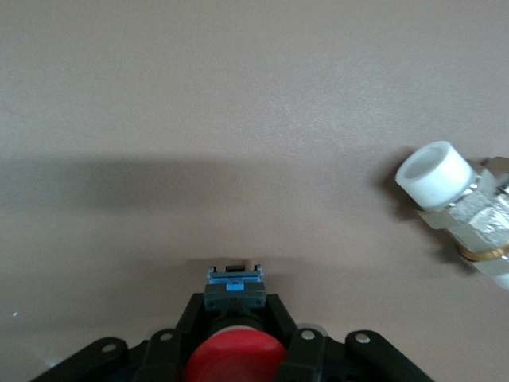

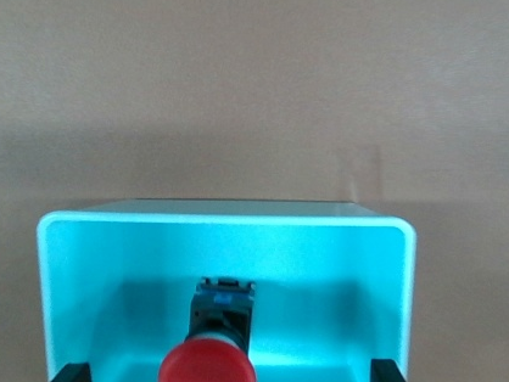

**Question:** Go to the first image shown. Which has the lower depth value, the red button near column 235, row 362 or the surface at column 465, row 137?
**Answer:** the red button near column 235, row 362

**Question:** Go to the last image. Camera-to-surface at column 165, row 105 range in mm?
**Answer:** 244 millimetres

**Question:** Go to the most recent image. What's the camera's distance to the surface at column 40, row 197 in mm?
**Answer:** 254 millimetres

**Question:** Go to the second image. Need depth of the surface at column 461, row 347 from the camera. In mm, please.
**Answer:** 259 millimetres

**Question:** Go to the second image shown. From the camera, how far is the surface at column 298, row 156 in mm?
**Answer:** 246 millimetres

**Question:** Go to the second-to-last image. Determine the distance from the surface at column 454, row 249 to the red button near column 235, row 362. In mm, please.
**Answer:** 176 millimetres

